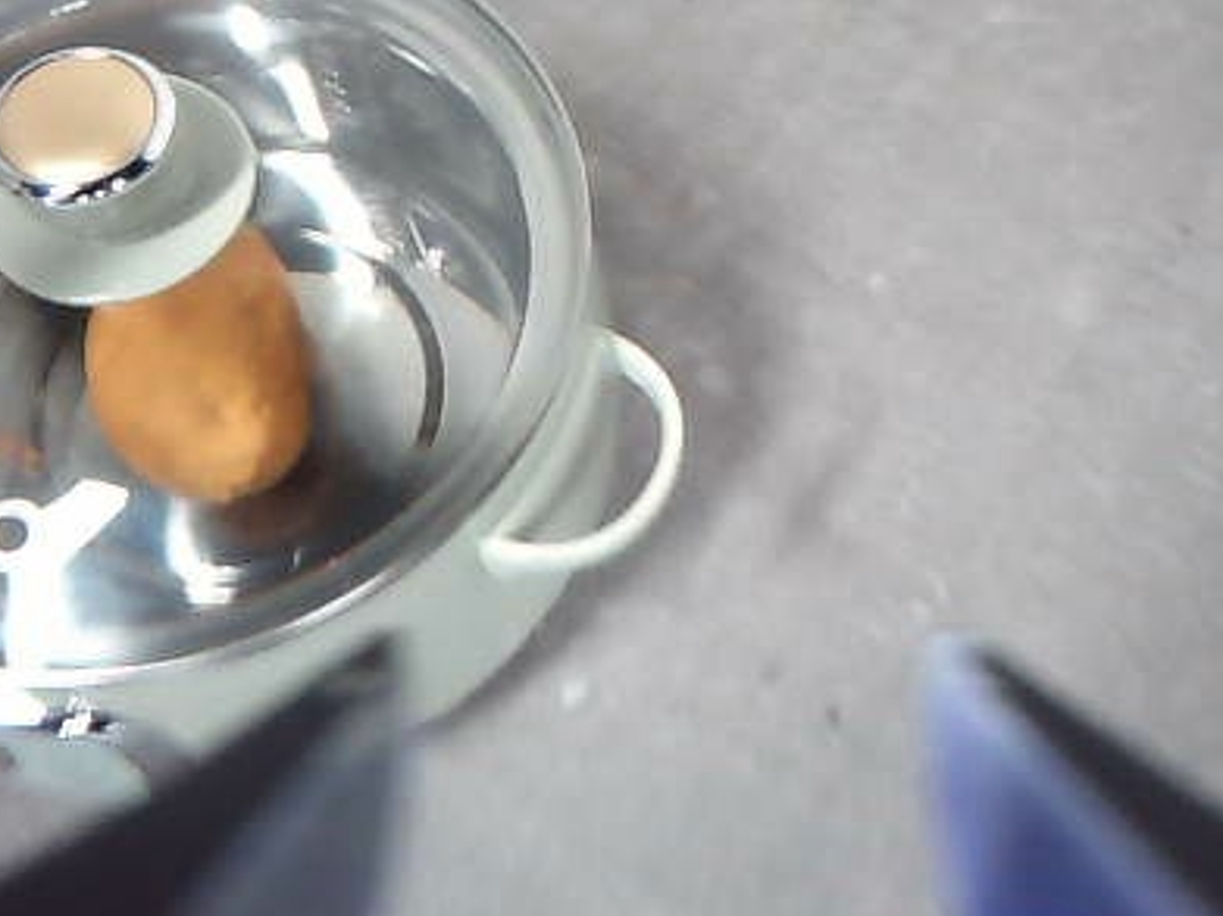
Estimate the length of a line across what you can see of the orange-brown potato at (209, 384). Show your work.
Physical span: about 6.4 cm
Edges: (107, 441), (304, 333)
Span in pixels = sqrt((304 - 107)^2 + (441 - 333)^2) = 225 px
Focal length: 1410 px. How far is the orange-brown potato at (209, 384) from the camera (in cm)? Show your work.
Distance = focal length * physical span / span in pixels = 1410 * 6.4 / 225 = 40.1 cm
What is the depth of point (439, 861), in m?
0.45
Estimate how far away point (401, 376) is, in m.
0.49
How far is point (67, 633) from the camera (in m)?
0.34
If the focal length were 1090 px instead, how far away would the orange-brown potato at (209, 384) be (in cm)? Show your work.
Distance = focal length * physical span / span in pixels = 1090 * 6.4 / 225 = 31.0 cm
